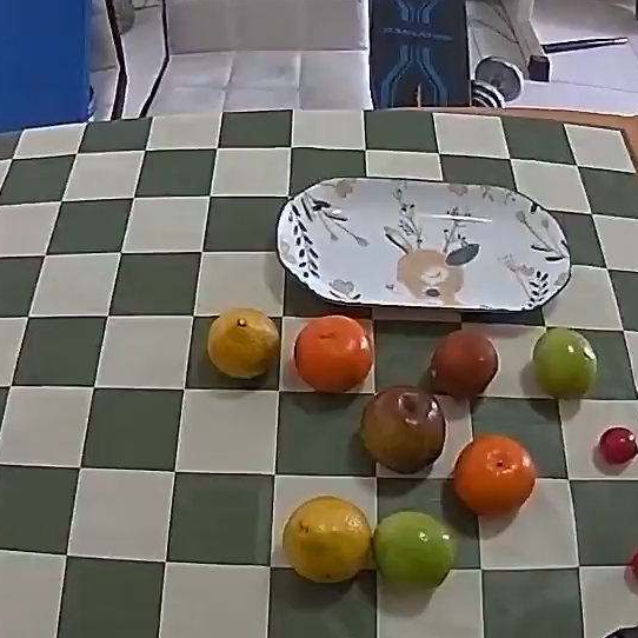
Should I tell someone to clear more table space for the patterned oval plate near (366,240) than for the green apple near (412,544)?

yes

If told to leave out the narrower object, which of the green apple or the patterned oval plate near (366,240) would you keep?

the patterned oval plate

